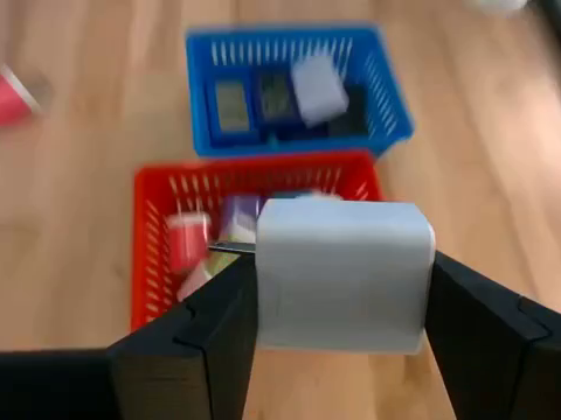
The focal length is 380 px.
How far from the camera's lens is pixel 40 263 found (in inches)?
10.80

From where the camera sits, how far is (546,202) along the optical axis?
1.052ft

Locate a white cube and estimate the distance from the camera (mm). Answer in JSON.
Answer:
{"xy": [340, 271], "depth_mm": 93}

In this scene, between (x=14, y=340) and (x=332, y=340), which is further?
(x=14, y=340)

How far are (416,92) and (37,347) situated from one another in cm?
36.6

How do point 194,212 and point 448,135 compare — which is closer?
point 194,212

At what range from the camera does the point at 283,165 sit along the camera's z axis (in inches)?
10.13

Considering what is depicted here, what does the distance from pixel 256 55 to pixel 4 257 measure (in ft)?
0.771

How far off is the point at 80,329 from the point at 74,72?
218mm

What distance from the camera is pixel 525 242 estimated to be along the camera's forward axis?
30.4 cm

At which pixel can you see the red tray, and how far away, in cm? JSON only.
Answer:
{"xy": [160, 186], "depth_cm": 25.2}

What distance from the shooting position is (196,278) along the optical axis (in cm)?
24.0

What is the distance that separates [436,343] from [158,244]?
0.635 ft

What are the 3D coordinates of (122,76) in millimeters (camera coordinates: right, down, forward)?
(-138, -118, 342)

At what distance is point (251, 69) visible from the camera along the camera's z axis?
31.6cm

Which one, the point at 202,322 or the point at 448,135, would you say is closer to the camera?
the point at 202,322

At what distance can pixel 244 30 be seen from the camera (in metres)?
0.294

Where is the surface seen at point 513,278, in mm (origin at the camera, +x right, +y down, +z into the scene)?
(188, 55, 291)

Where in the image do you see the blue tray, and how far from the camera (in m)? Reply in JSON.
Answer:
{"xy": [288, 53], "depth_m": 0.312}

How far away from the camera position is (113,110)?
0.327 meters
